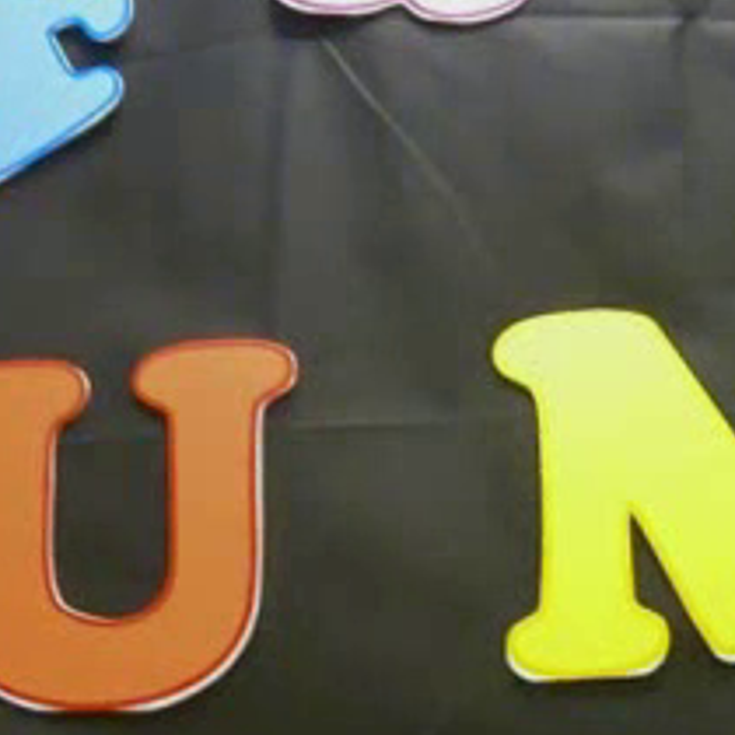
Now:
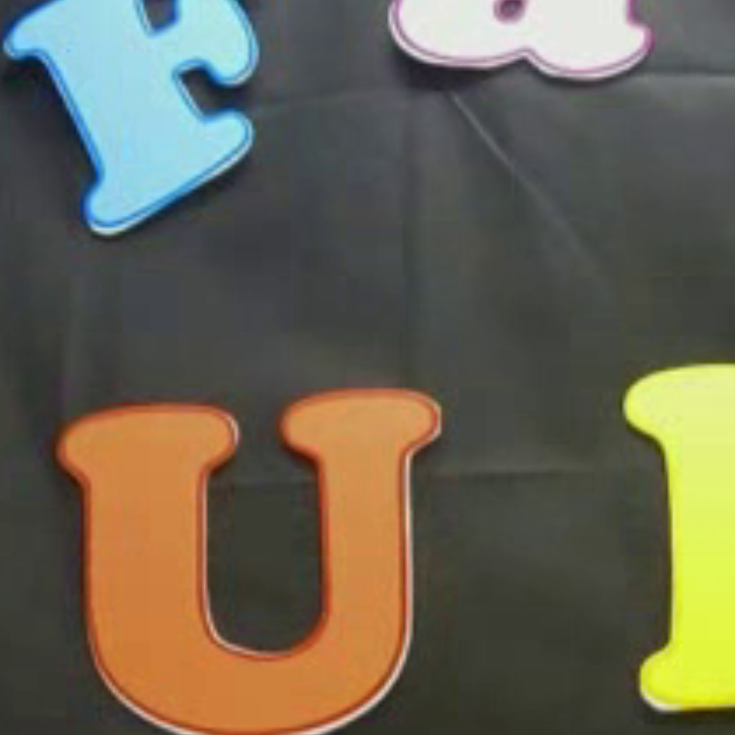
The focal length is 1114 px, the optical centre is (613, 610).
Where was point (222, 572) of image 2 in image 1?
[68, 532]
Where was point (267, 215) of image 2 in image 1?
[132, 167]
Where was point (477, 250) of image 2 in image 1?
[344, 197]
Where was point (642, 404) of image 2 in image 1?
[512, 351]
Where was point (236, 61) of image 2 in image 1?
[112, 17]
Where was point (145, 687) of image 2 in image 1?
out of view
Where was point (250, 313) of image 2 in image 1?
[109, 266]
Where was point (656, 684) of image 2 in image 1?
[525, 652]
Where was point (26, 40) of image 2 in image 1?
out of view
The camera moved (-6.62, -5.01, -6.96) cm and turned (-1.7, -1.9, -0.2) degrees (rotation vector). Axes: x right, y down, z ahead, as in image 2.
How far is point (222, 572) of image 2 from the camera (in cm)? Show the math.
In image 1: (68, 532)
Lens distortion: too large to triangulate
Depth by eye ≈ 79.6 cm
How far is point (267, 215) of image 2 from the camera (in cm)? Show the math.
In image 1: (132, 167)
Lens distortion: too large to triangulate
Depth by eye ≈ 78.8 cm
